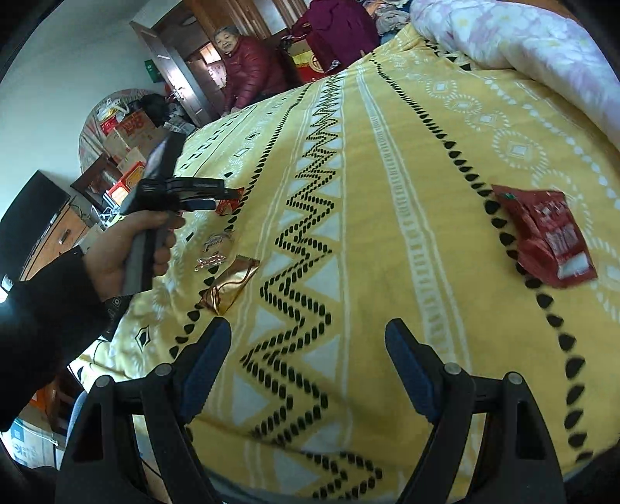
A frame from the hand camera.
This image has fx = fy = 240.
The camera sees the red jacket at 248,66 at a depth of 114 cm.
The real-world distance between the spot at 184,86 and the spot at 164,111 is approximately 41 cm.
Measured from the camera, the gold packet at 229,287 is 26 cm away.
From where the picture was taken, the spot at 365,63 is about 89 cm away.
